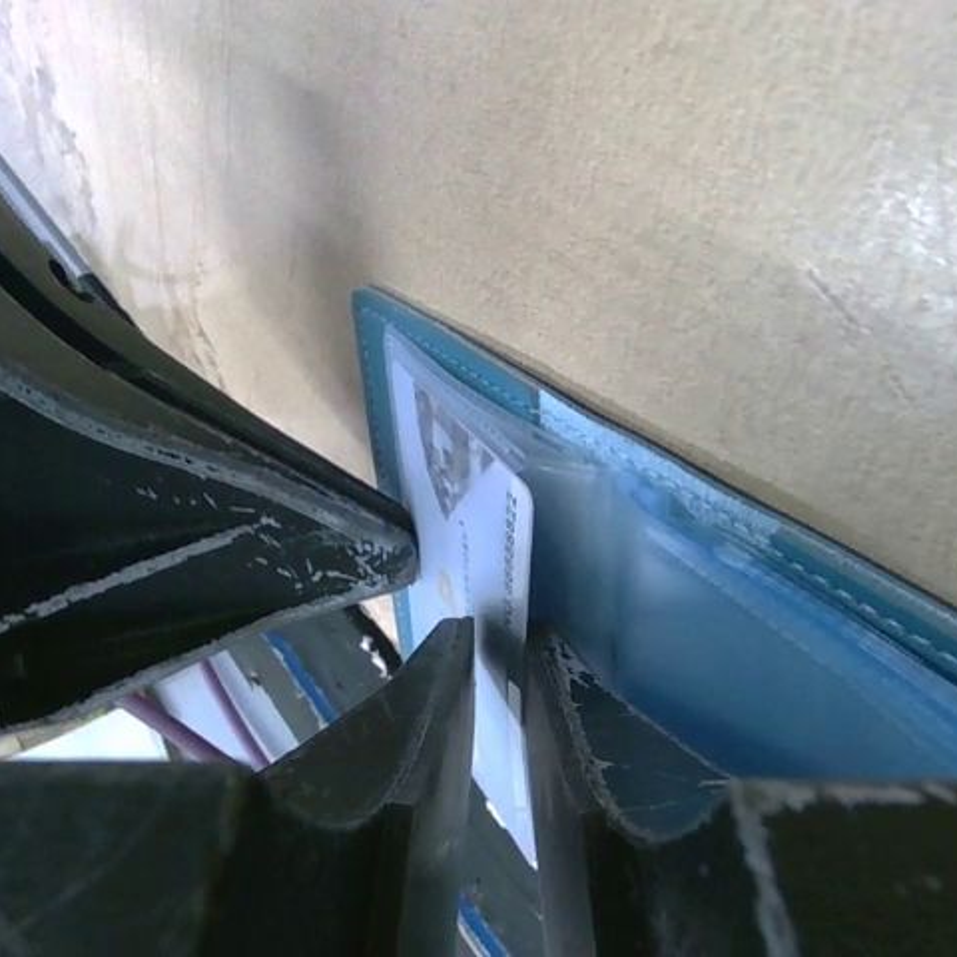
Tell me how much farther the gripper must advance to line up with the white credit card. ~1.9 cm
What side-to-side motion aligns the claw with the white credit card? 0.5 cm left
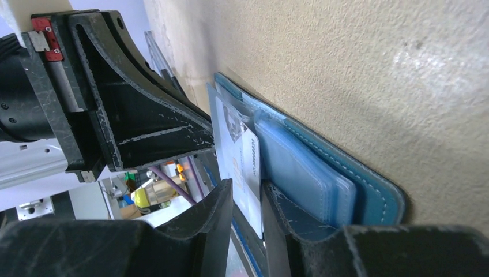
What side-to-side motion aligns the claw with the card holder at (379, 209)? 4.0 cm right
